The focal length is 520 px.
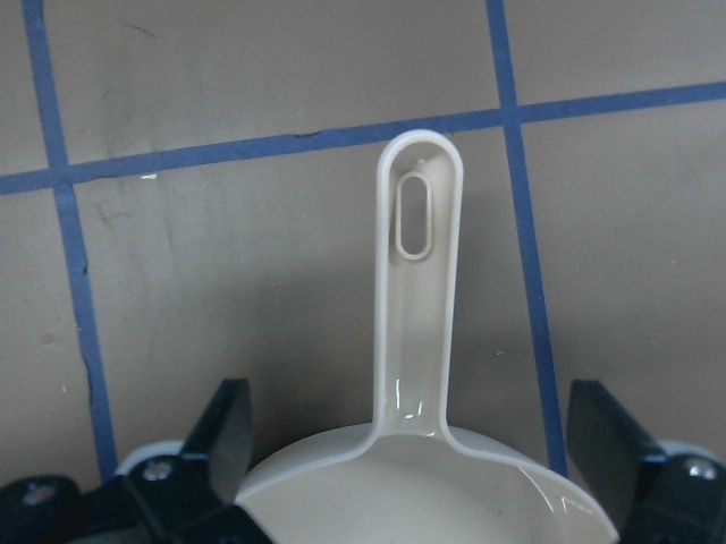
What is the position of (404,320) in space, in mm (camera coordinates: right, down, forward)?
(19, 26, 276)

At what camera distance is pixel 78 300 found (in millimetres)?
267

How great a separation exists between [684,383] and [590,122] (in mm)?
152

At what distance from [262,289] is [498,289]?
0.125 metres

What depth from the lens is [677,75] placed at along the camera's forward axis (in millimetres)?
289

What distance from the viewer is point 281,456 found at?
0.262 m

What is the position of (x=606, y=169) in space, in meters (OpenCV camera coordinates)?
(0.130, -0.055, 0.286)

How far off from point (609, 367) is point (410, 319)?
0.113 m

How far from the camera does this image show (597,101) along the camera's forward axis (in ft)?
0.937

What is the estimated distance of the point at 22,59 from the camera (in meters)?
0.265

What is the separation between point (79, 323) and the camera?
0.875 feet

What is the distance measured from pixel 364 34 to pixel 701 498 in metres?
0.255

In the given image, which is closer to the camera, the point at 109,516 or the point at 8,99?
the point at 109,516

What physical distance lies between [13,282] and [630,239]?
32.4 cm

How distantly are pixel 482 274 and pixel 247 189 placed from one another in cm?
13.2

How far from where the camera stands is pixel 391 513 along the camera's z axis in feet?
0.880

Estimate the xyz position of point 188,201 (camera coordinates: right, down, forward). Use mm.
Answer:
(-92, -36, 271)

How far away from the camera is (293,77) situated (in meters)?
0.274

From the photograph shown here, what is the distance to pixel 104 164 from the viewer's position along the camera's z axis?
268 mm

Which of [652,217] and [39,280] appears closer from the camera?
[39,280]

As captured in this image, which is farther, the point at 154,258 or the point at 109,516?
the point at 154,258
